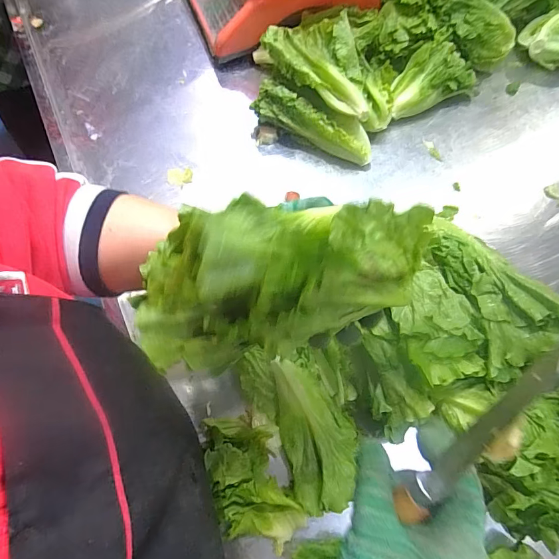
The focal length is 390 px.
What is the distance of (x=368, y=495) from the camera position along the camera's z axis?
22.2cm

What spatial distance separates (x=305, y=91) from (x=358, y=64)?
3.67 inches

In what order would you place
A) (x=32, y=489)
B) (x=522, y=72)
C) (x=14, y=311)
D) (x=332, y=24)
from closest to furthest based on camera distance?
(x=32, y=489), (x=14, y=311), (x=332, y=24), (x=522, y=72)

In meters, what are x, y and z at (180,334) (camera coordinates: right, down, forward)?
(-0.063, 0.035, 0.245)

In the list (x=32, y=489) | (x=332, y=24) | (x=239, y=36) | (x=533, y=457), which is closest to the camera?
(x=32, y=489)

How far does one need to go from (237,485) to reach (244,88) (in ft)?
1.929

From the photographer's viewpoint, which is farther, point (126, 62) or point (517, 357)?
point (126, 62)

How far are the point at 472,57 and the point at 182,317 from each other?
66.5 centimetres

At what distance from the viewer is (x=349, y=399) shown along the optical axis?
42.4 centimetres

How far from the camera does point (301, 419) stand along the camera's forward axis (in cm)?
40.9

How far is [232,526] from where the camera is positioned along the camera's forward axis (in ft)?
1.253

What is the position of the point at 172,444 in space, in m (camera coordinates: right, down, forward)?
(-0.069, 0.106, 0.249)

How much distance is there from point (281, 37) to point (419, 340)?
1.476 feet

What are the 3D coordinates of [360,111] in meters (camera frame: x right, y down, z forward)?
(0.108, -0.224, 0.517)

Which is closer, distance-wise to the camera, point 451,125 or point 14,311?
point 14,311

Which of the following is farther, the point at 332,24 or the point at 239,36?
the point at 239,36

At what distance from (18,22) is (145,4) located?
0.215 metres

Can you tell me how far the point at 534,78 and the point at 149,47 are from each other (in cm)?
67.0

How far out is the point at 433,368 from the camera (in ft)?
1.196

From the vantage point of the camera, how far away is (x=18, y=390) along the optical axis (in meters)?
0.187

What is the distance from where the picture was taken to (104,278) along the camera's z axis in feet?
1.048

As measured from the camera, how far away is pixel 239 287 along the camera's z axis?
0.207 metres

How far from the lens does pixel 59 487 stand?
0.179 metres
